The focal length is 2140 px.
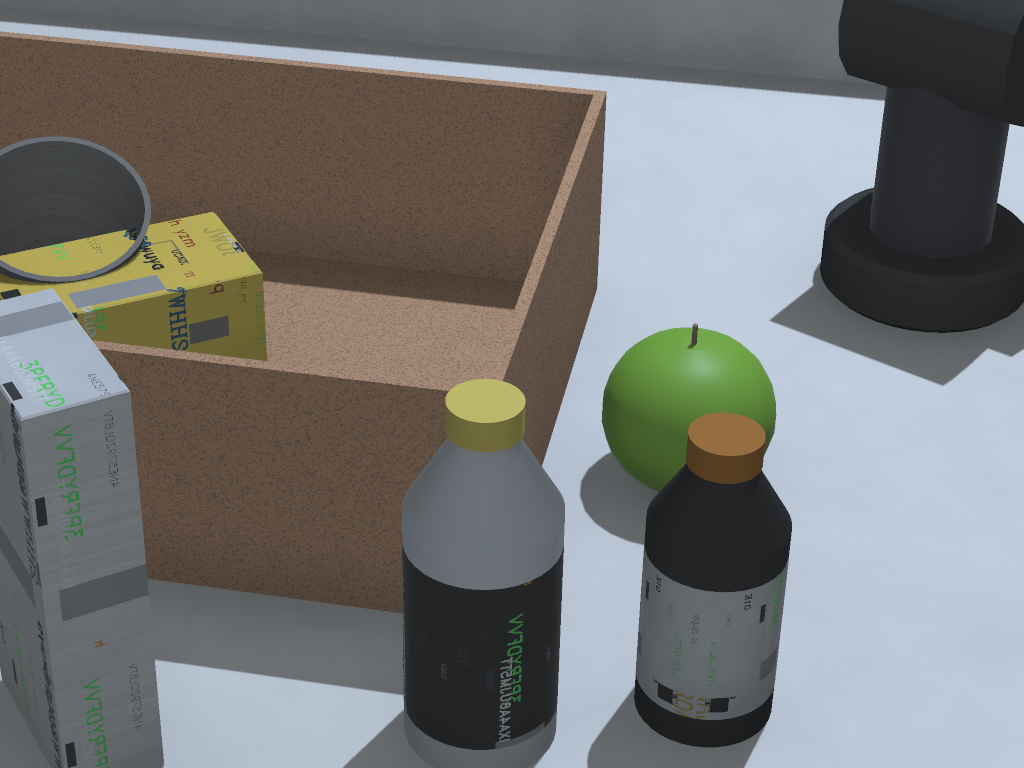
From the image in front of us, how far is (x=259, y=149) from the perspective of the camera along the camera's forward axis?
1.174 metres

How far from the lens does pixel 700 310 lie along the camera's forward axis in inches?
46.10

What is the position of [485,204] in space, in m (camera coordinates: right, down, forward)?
(-0.014, -0.098, 1.166)

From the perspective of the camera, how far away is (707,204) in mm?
1275

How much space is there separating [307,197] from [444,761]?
16.63 inches

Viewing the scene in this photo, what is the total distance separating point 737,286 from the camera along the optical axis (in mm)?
1194

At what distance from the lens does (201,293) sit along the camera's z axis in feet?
3.439

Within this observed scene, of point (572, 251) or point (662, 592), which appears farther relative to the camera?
point (572, 251)

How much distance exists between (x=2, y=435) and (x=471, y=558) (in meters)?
0.178

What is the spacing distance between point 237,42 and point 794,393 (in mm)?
542

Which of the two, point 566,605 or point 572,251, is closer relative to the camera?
point 566,605

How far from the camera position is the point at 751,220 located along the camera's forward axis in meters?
1.259

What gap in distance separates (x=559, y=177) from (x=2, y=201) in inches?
11.49

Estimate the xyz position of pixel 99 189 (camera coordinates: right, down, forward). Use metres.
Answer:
(-0.214, -0.101, 1.110)

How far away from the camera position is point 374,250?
3.920ft

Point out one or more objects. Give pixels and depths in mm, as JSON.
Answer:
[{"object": "box", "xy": [72, 546], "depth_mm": 784}]

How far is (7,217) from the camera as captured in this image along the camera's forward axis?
1.108 metres

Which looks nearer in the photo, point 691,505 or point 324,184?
point 691,505
